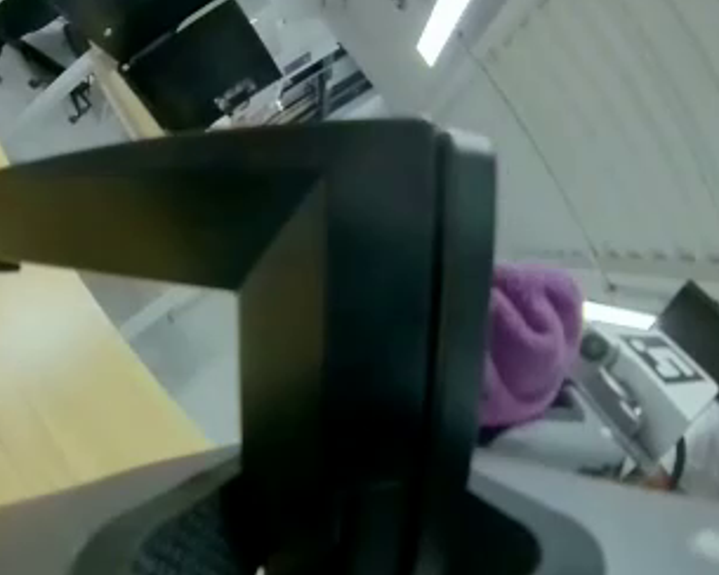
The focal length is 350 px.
When point [597, 121] and point [439, 401] are compared by distance to the camera, the closer is point [439, 401].
The distance between the camera and point [199, 314] comes out to 2.1 m.
Of point [24, 142] and point [529, 43], the more distant from the viewpoint is point [529, 43].
Point [500, 100] is more remote from the camera than point [104, 154] by 2.4 m.
